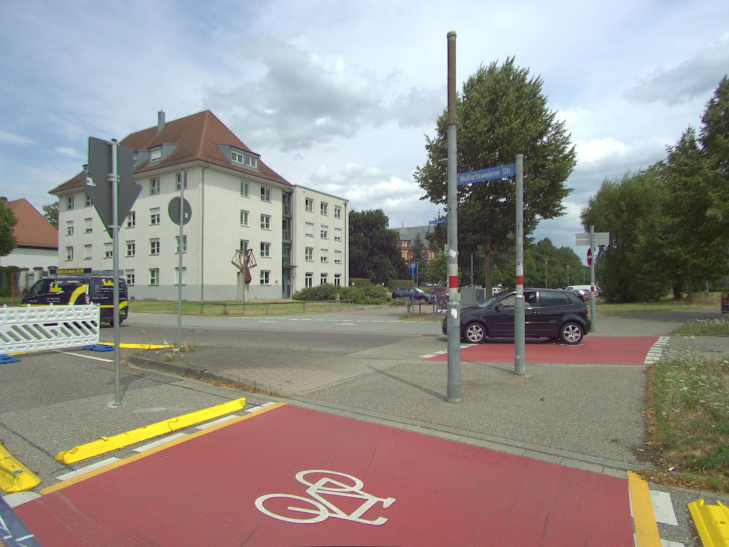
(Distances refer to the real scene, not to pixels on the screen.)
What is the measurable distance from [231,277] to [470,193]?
2549 cm

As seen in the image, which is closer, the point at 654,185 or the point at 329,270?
the point at 654,185

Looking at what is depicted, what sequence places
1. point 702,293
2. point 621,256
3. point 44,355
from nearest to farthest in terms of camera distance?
1. point 44,355
2. point 621,256
3. point 702,293

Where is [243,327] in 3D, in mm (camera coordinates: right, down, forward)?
(-4854, 2091, 18046)

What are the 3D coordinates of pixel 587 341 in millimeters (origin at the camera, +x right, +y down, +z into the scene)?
(6225, 1840, 12994)

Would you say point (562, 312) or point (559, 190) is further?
point (559, 190)

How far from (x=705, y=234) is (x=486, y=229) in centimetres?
930

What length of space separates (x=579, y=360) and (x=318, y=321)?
1322 cm

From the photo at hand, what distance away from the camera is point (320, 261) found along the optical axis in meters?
52.7

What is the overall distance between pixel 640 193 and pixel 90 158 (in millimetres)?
38203

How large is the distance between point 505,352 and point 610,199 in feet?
107

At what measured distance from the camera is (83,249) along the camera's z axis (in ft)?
154

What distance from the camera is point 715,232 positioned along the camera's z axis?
67.7 feet

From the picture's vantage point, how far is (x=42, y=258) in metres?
63.3

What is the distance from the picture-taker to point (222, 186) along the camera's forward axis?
3996 cm

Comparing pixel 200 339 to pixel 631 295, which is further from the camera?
pixel 631 295

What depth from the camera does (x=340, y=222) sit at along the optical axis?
56420mm

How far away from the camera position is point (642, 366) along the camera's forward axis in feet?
28.2

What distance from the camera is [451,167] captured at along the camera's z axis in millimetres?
5767

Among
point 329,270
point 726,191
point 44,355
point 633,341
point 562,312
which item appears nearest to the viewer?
point 44,355

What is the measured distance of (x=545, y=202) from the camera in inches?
816

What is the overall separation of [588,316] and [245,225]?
3569cm

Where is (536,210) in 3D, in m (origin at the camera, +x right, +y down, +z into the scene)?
(7.77, -2.78, 20.96)
